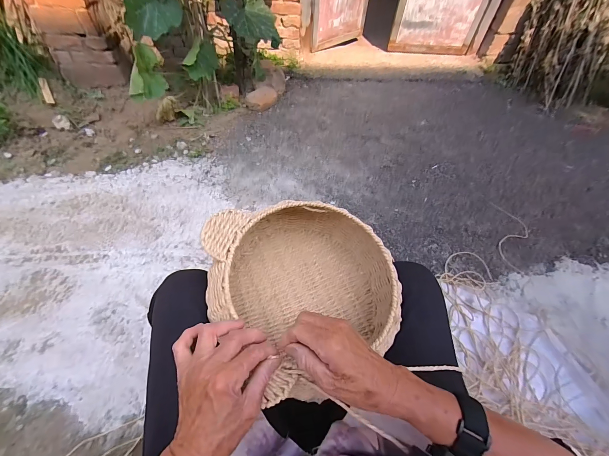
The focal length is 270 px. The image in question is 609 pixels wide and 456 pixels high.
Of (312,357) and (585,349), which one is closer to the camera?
(312,357)

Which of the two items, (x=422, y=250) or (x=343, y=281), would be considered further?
(x=422, y=250)

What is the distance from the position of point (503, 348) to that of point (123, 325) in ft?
4.014

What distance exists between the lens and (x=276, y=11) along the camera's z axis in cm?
184.0

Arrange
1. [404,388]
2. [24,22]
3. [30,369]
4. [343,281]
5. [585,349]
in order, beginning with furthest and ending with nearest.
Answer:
[24,22] > [585,349] > [30,369] > [343,281] > [404,388]

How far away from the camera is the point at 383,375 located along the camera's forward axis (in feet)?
0.894

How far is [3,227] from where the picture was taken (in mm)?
1051

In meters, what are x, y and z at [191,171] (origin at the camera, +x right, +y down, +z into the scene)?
(-0.552, -0.279, 1.312)

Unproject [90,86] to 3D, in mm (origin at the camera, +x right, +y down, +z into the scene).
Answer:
(-1374, -912, 1724)

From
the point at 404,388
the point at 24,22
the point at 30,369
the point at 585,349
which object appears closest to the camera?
the point at 404,388

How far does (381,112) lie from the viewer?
1763 millimetres

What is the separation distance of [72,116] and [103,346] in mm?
1441

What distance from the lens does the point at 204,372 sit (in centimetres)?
26.7

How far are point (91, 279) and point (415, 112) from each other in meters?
1.988

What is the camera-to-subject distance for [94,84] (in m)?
1.723

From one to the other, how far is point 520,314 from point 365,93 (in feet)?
5.402

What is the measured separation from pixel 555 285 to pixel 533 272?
93mm

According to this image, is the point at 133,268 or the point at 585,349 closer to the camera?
the point at 133,268

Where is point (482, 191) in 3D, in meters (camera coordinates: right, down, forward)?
(0.913, -0.188, 1.376)

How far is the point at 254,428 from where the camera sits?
1.116 ft

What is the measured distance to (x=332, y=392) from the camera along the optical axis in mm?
268

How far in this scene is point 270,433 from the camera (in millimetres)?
342

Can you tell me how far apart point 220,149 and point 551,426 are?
64.08 inches
